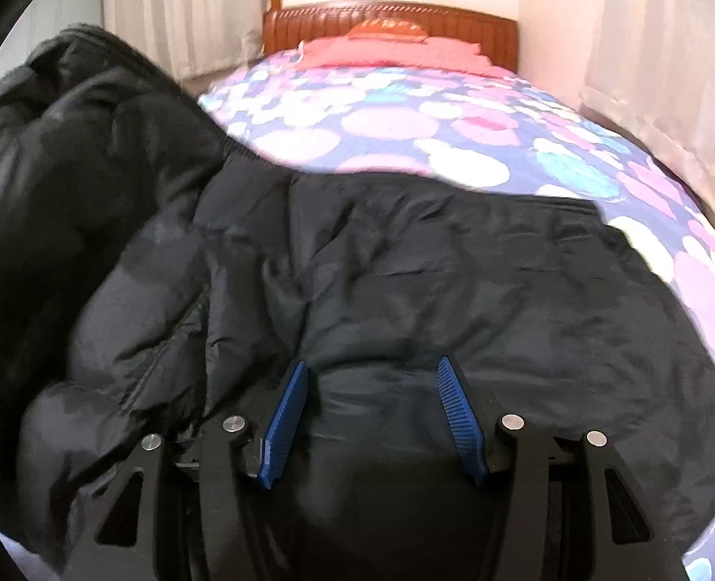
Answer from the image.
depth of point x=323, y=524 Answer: About 8.3 cm
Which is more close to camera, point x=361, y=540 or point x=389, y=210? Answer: Point x=361, y=540
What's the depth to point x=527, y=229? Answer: About 19.4 cm
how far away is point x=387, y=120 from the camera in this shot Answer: About 43.4 cm
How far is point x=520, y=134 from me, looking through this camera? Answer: About 41.3 cm
